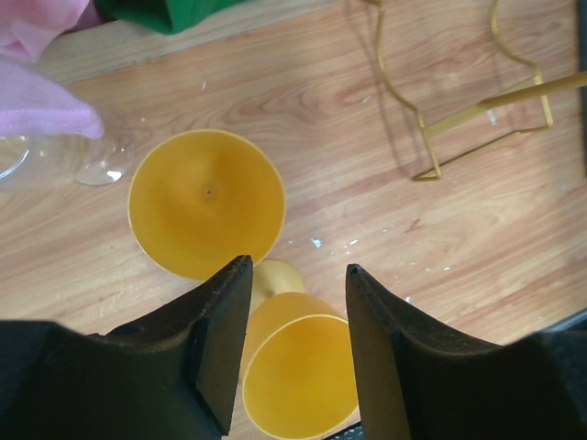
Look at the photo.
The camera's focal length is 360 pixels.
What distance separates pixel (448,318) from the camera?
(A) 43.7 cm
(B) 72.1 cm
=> (A)
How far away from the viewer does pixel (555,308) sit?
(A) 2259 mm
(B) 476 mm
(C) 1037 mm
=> (B)
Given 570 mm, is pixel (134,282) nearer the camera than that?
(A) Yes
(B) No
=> (A)
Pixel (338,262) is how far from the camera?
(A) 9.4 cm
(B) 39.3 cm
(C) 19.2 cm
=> (B)
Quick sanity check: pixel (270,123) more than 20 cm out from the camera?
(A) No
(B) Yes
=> (B)
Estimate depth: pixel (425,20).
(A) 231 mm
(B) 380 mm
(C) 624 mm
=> (B)
